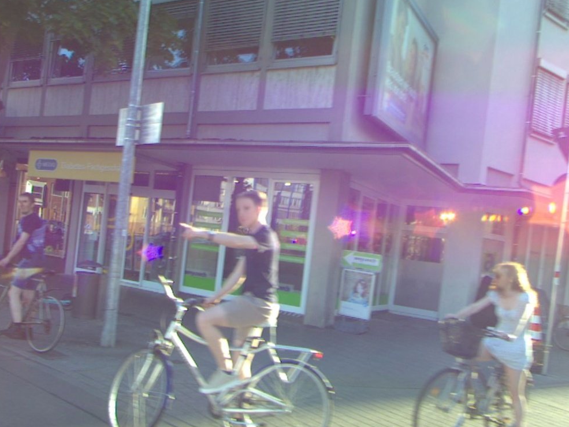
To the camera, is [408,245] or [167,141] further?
[408,245]

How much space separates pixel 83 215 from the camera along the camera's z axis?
48.1ft

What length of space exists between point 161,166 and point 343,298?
15.6 feet

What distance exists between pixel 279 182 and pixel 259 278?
26.2ft

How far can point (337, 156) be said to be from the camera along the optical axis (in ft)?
31.4

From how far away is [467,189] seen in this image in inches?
580

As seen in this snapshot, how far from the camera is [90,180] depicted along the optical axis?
12.4m

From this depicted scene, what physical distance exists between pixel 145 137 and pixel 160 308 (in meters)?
5.18

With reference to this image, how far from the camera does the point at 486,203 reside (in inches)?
550

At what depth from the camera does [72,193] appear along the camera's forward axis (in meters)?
16.7

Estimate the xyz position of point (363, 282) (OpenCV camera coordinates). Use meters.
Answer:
(1.52, 1.30, 11.30)

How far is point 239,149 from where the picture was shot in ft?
34.1

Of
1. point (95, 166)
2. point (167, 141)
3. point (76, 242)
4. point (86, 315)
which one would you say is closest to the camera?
point (86, 315)

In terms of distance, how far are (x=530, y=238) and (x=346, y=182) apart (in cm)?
734

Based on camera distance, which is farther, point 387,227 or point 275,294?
point 387,227

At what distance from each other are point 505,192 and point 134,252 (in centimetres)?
1023

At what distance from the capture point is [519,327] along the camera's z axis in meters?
5.05

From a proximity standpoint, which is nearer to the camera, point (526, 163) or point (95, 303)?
point (95, 303)

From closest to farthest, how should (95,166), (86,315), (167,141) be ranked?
1. (86,315)
2. (167,141)
3. (95,166)

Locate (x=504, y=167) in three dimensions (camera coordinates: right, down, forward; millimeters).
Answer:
(5550, -1084, 15336)

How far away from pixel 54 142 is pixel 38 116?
3.76 meters

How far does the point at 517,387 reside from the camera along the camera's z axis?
208 inches

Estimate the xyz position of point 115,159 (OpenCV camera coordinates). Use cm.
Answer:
(-367, -113, 1211)
